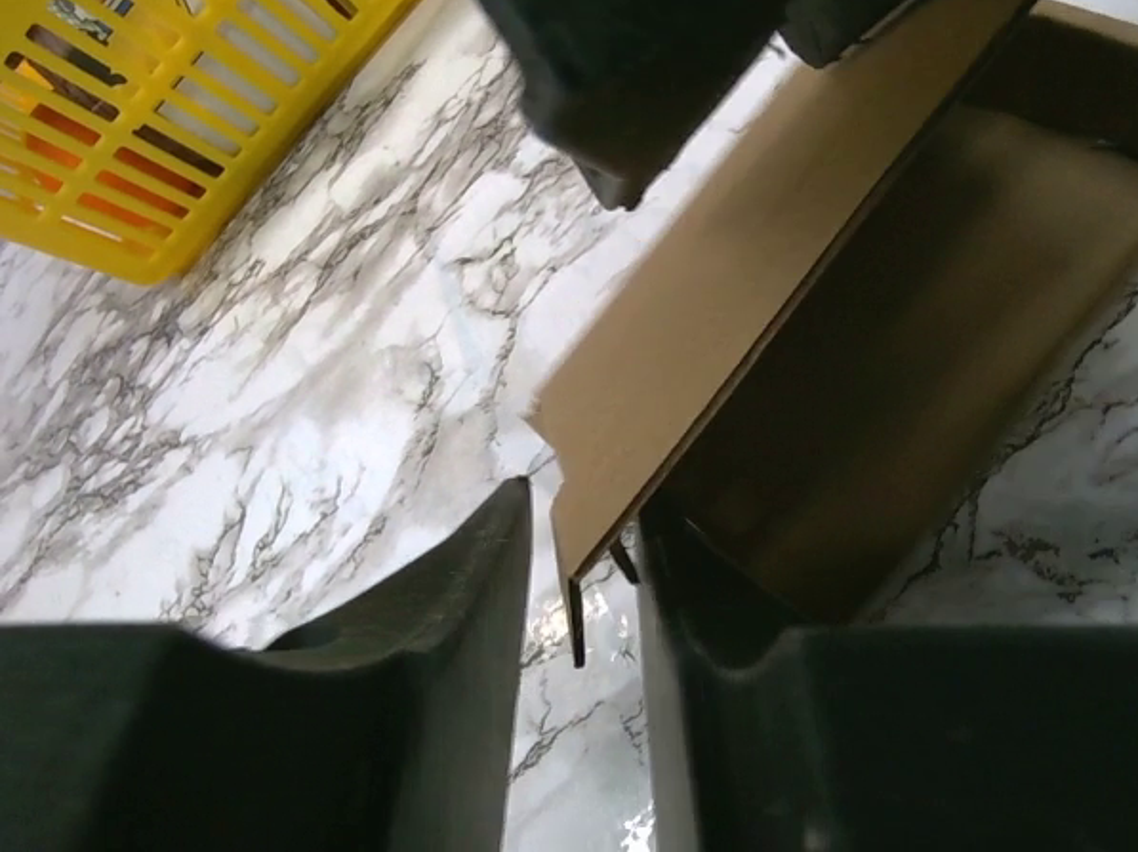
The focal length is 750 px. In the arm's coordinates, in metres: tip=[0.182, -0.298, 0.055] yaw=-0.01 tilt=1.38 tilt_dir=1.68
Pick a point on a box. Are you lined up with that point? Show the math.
Box: at (820, 355)
Where the gripper would land if lowered vertically: (681, 551)
Offset right in the picture ≈ 0.041 m
Offset up in the picture ≈ 0.040 m
Picture right, in the arm's axes = (cos(yaw), sin(yaw)) = (cos(-0.01), sin(-0.01)) = (1.000, -0.010)
Picture up, in the arm's axes = (-sin(yaw), cos(yaw)) = (0.010, 1.000)
Move = offset right × picture right + offset up × picture up = 0.041 × (1.000, -0.010) + 0.040 × (0.010, 1.000) = (0.041, 0.040) m
New position = tip + move = (0.182, -0.298) + (0.041, 0.040) = (0.223, -0.258) m
Distance to move = √(0.041² + 0.040²) = 0.057 m
Lined up (within 0.02 m)? 0.057 ≥ 0.02, so no
